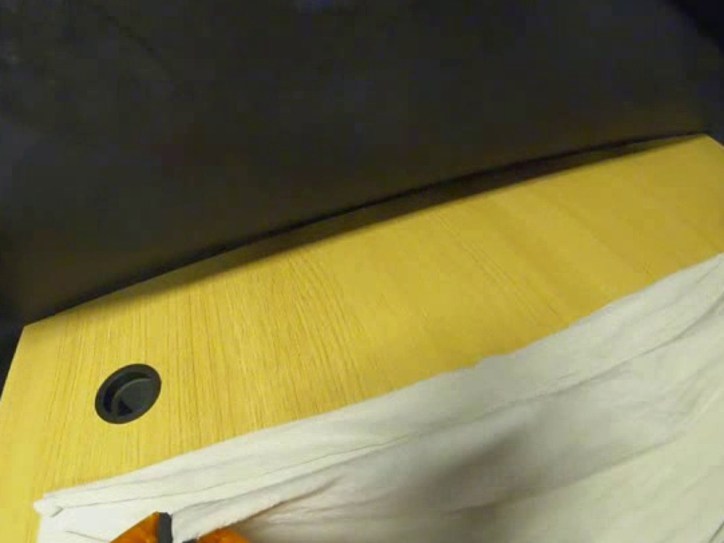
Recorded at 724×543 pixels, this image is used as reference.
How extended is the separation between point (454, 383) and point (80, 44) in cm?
26.5

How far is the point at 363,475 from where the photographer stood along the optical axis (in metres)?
0.145

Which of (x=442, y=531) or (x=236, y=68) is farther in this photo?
(x=236, y=68)

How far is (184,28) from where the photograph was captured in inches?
7.20

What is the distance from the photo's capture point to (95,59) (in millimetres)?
176

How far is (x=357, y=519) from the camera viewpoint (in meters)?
0.136

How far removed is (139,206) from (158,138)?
57 mm

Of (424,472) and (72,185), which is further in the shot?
(72,185)

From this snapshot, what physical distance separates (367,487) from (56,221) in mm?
258

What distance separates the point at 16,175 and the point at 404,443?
10.68 inches

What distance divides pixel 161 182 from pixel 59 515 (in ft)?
0.760

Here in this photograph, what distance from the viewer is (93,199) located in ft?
0.761

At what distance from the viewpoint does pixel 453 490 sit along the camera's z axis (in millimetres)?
143

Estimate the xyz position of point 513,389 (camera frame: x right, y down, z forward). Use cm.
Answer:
(6.9, 5.2, 17.1)

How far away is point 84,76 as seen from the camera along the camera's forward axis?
180 mm

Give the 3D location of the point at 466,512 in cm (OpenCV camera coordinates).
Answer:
(5.0, 9.7, 13.8)

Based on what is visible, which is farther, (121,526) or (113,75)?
(113,75)

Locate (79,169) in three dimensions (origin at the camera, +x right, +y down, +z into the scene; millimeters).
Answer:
(-163, -79, 215)

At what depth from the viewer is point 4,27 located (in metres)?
0.135

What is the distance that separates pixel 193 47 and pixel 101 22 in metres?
0.053

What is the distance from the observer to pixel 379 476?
145 mm
